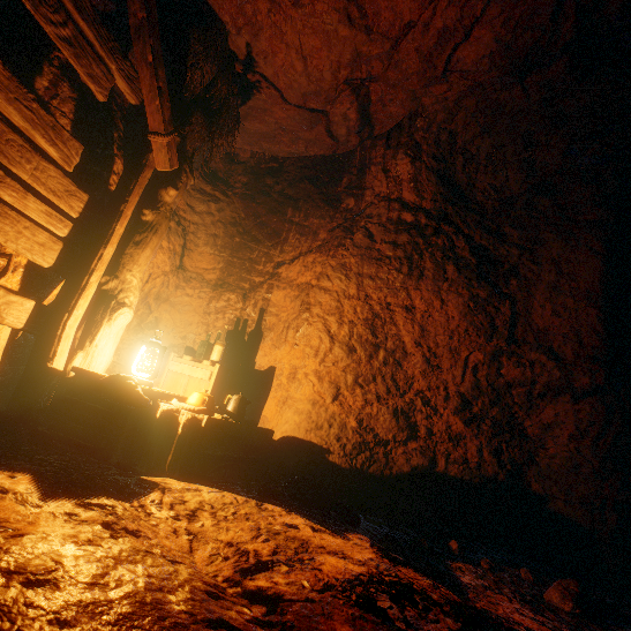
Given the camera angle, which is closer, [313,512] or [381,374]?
[313,512]

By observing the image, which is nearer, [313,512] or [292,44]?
[313,512]

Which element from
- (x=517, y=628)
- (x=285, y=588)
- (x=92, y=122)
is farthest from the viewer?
(x=92, y=122)

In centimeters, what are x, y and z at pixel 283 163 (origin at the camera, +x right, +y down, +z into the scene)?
(-52, -239, 576)

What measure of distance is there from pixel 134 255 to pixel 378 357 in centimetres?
289

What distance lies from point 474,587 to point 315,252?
3873 millimetres

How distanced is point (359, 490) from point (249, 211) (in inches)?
164

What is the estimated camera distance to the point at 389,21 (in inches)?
141

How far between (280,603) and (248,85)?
5.28m

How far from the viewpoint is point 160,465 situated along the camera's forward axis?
2865 millimetres

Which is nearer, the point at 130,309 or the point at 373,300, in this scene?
the point at 130,309

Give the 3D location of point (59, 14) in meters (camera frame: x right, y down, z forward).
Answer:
(-1.88, -2.21, 2.61)

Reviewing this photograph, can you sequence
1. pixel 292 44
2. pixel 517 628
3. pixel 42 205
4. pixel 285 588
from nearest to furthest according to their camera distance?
pixel 285 588, pixel 517 628, pixel 42 205, pixel 292 44

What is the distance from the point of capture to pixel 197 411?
2985 millimetres

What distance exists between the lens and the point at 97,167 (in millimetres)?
3411

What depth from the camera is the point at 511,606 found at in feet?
8.51

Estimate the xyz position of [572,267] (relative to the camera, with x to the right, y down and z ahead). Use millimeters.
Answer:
(2862, -543, 4261)

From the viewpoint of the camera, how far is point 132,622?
0.90m

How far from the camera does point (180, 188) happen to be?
3.90m

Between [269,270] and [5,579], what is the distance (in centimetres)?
461

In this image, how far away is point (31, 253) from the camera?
9.12ft

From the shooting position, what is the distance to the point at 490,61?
3.69 meters

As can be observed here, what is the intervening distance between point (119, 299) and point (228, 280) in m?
1.96
